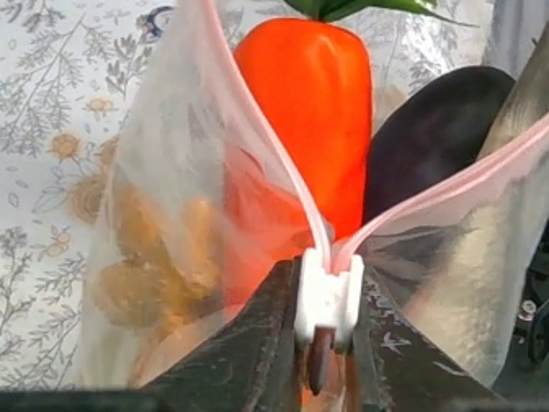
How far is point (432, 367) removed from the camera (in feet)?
0.289

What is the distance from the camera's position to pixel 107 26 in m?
0.590

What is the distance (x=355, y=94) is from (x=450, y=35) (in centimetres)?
49.1

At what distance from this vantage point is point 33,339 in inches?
16.81

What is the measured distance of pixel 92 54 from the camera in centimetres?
56.9

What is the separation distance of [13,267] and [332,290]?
37.7 cm

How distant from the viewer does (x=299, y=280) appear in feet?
0.423

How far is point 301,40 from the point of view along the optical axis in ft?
0.600

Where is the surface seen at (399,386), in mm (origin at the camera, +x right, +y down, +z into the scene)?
(15, 21, 82)

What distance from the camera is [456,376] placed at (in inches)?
3.35

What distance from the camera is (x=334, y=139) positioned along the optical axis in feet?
0.593

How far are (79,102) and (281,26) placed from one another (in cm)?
38.4

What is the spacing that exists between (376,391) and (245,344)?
0.078 ft

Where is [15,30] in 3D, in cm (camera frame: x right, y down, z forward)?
(-20.6, -14.1, 57.6)

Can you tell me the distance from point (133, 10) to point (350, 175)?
474 mm

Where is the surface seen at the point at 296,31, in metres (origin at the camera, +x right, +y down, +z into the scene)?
(0.006, -0.046, 0.184)

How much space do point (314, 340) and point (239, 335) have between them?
1.8 centimetres

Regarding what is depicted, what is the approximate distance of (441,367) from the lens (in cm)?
8.8
